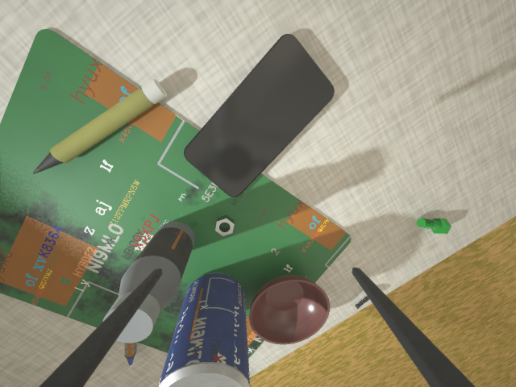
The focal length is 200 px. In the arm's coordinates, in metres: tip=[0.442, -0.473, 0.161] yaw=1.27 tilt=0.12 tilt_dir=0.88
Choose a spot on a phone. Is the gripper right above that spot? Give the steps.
Phone: at (260, 117)
Where the gripper would land: (245, 197)
Gap right in the image ~ 0.017 m
Gap up in the image ~ 0.084 m
Image right, in the arm's axes = (cos(yaw), sin(yaw)) = (cos(1.27), sin(1.27)) = (0.296, 0.955)
Image up, in the arm's axes = (-sin(yaw), cos(yaw)) = (-0.955, 0.296)
Move = gap right * image right + gap up * image up = 0.017 * (0.296, 0.955) + 0.084 * (-0.955, 0.296) = (-0.075, 0.041) m
Goal = tip + move = (0.442, -0.473) + (-0.075, 0.041) = (0.367, -0.432) m
Length of the move = sqrt((-0.075)**2 + 0.041**2) = 0.085 m
Lined up (within 0.02 m)? 0.085 >= 0.02, so no
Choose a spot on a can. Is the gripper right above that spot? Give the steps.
Can: at (210, 336)
Where the gripper would land: (245, 197)
Gap right in the image ~ -0.037 m
Gap up in the image ~ -0.094 m
Image right, in the arm's axes = (cos(yaw), sin(yaw)) = (cos(1.27), sin(1.27)) = (0.296, 0.955)
Image up, in the arm's axes = (-sin(yaw), cos(yaw)) = (-0.955, 0.296)
Move = gap right * image right + gap up * image up = -0.037 * (0.296, 0.955) + (-0.094) * (-0.955, 0.296) = (0.079, -0.063) m
Goal = tip + move = (0.442, -0.473) + (0.079, -0.063) = (0.521, -0.536) m
Length of the move = sqrt(0.079**2 + (-0.063)**2) = 0.101 m
Lined up (within 0.02 m)? 0.101 >= 0.02, so no
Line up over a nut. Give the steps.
Nut: at (225, 230)
Where the gripper would land: (245, 197)
Gap right in the image ~ -0.024 m
Gap up in the image ~ -0.037 m
Image right, in the arm's axes = (cos(yaw), sin(yaw)) = (cos(1.27), sin(1.27)) = (0.296, 0.955)
Image up, in the arm's axes = (-sin(yaw), cos(yaw)) = (-0.955, 0.296)
Move = gap right * image right + gap up * image up = -0.024 * (0.296, 0.955) + (-0.037) * (-0.955, 0.296) = (0.028, -0.034) m
Goal = tip + move = (0.442, -0.473) + (0.028, -0.034) = (0.470, -0.507) m
Length of the move = sqrt(0.028**2 + (-0.034)**2) = 0.044 m
Already lined up (within 0.02 m)? 0.044 >= 0.02, so no
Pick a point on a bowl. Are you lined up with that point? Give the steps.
Bowl: at (289, 310)
Where the gripper would land: (245, 197)
Gap right in the image ~ 0.054 m
Gap up in the image ~ -0.163 m
Image right, in the arm's axes = (cos(yaw), sin(yaw)) = (cos(1.27), sin(1.27)) = (0.296, 0.955)
Image up, in the arm's axes = (-sin(yaw), cos(yaw)) = (-0.955, 0.296)
Move = gap right * image right + gap up * image up = 0.054 * (0.296, 0.955) + (-0.163) * (-0.955, 0.296) = (0.172, 0.003) m
Goal = tip + move = (0.442, -0.473) + (0.172, 0.003) = (0.614, -0.470) m
Length of the move = sqrt(0.172**2 + 0.003**2) = 0.172 m
Lined up (within 0.02 m)? 0.172 >= 0.02, so no
